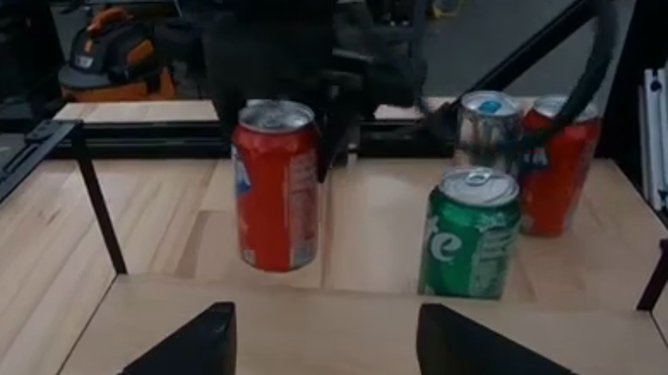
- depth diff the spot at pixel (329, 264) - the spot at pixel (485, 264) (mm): 108
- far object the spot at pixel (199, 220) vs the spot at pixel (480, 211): spot at pixel (199, 220)
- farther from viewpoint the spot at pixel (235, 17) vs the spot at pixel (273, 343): spot at pixel (273, 343)
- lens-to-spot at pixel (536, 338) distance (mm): 383
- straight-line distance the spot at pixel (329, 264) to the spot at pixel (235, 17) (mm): 267
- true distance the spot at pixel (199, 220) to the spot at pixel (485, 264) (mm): 305
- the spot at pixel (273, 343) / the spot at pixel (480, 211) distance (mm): 167
